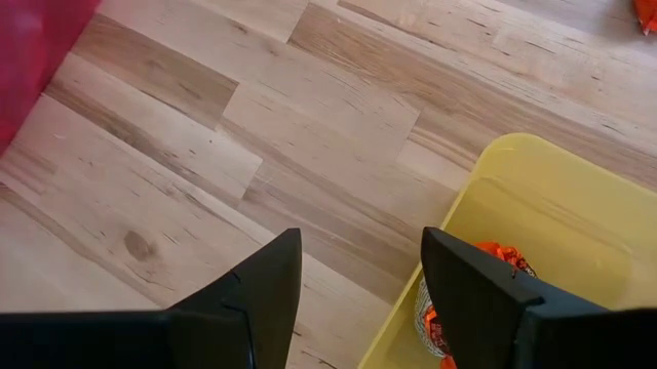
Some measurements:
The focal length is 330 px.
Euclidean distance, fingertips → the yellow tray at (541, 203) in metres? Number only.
0.162
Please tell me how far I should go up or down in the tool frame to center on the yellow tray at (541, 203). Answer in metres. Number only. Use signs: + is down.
0.031
